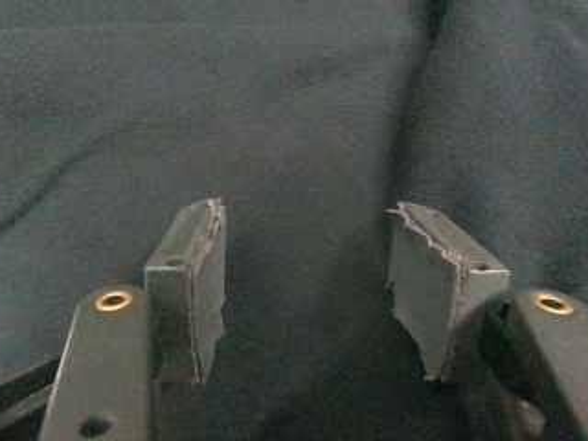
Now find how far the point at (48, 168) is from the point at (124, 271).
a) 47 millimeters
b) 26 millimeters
a) 47 millimeters
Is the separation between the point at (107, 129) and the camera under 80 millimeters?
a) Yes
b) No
b) No
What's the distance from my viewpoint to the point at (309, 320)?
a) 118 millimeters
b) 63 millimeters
a) 118 millimeters
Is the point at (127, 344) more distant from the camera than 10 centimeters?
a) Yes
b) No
b) No
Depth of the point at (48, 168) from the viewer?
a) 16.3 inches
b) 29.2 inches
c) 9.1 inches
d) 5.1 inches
d) 5.1 inches
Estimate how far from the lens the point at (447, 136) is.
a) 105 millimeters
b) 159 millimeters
b) 159 millimeters
